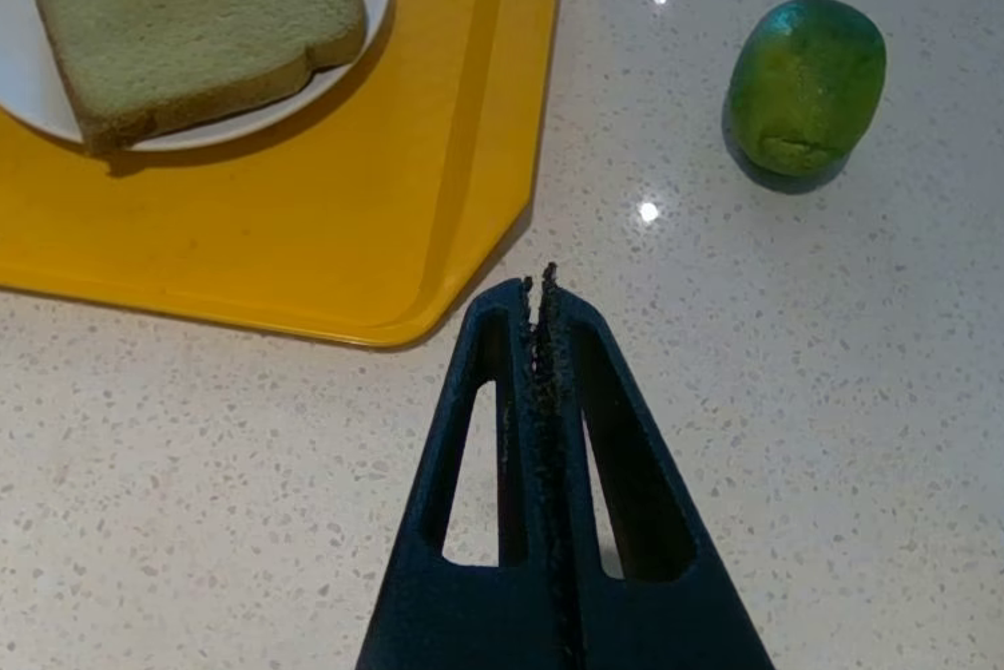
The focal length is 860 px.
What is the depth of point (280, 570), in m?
0.29
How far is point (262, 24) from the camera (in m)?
0.35
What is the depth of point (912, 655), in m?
0.30
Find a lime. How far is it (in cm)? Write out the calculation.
Pixel: (809, 67)
Endpoints: (772, 170), (839, 2)
Size in the image = √((839 - 772)² + (170 - 2)²) = 181 px
True size ≈ 6.7 cm
Distance = focal length · true size / size in the image = 860 · 6.7 / 181 = 31.8 cm
